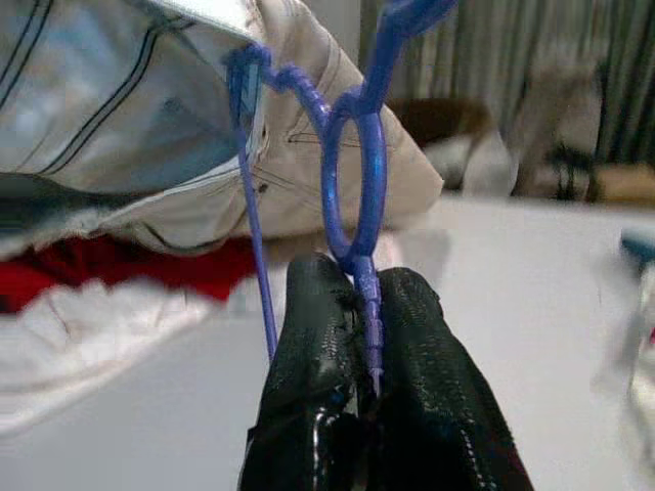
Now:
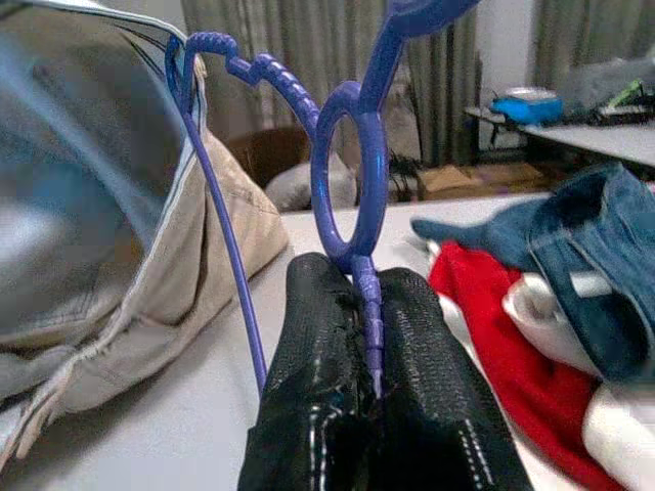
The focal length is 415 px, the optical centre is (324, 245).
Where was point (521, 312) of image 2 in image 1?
out of view
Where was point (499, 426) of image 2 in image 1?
on the gripper
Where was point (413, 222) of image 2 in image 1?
[626, 237]
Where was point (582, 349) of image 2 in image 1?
out of view
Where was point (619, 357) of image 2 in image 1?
out of view
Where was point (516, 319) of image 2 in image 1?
out of view
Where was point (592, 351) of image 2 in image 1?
out of view
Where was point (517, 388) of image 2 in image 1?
out of view
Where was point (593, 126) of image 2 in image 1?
out of view
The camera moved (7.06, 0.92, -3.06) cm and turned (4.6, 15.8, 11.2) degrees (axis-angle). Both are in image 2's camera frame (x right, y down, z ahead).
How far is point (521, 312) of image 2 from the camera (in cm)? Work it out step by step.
Same point in image 1: out of view, so can't triangulate
Depth by eye: about 28.8 cm
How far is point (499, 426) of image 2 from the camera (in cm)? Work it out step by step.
Same point in image 1: it moves with the camera, so can't triangulate
Depth by eye: about 5.7 cm
